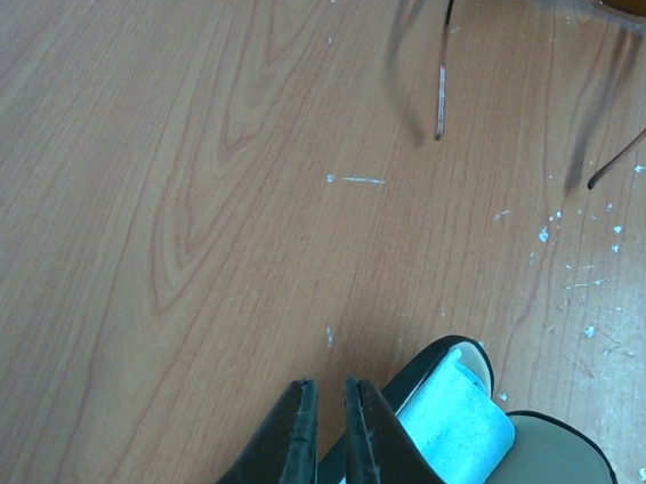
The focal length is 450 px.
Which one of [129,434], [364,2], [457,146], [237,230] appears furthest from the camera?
[364,2]

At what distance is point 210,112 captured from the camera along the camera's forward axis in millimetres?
271

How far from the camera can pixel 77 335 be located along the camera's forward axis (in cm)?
22.3

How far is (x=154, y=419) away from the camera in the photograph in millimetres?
210

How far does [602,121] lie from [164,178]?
0.269 metres

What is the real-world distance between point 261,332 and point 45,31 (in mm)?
245

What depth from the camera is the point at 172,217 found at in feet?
0.810

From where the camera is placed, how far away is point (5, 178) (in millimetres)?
252

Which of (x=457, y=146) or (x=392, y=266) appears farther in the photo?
(x=457, y=146)

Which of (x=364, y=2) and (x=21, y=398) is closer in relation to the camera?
(x=21, y=398)

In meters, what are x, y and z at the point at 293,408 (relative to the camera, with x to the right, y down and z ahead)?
(-0.005, 0.029, 0.078)

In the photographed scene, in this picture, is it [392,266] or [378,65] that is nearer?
[392,266]

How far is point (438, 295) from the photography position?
0.236 metres

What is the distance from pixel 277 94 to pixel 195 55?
6.1 cm

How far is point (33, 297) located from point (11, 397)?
0.161 feet

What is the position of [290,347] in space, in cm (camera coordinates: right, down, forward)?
(-1.6, 5.3, 22.4)

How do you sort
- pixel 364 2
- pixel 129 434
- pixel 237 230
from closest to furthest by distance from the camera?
pixel 129 434
pixel 237 230
pixel 364 2

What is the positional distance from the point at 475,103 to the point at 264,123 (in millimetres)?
132

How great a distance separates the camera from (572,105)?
0.921ft

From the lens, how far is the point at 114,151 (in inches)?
10.24

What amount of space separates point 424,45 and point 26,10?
0.264 meters

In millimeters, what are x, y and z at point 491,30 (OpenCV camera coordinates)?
(114, -144, 301)

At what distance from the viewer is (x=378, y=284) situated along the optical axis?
0.237 metres
